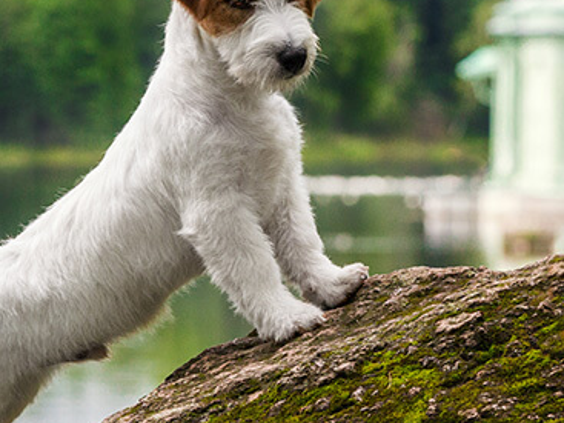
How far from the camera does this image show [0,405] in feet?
12.1

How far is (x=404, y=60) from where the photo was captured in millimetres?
76207

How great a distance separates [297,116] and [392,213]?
1283 inches

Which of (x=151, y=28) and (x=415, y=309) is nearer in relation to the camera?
(x=415, y=309)

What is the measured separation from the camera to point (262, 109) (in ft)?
11.8

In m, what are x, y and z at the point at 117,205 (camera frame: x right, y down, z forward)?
(-0.42, -0.02, 3.60)

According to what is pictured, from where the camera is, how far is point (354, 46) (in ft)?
223

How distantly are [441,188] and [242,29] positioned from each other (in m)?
37.2

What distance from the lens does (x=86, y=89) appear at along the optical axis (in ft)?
195

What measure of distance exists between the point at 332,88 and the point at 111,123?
50.7 ft

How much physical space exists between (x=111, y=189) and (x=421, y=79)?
7517 cm

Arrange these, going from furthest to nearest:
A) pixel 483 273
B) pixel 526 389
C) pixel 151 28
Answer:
pixel 151 28, pixel 483 273, pixel 526 389

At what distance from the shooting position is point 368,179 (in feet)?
175

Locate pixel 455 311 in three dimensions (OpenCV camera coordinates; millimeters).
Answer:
(440, 253, 3481)

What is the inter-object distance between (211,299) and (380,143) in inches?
1943

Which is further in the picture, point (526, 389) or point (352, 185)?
point (352, 185)

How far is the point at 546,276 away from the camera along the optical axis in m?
3.54

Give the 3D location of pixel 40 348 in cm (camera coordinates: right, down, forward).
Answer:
(-62, 35, 362)

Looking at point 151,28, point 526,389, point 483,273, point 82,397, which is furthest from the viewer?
point 151,28

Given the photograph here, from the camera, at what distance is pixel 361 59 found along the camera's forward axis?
226 feet

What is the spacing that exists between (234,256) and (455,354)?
1.99 feet

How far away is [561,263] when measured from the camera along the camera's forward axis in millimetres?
3615

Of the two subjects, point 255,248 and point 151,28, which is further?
point 151,28
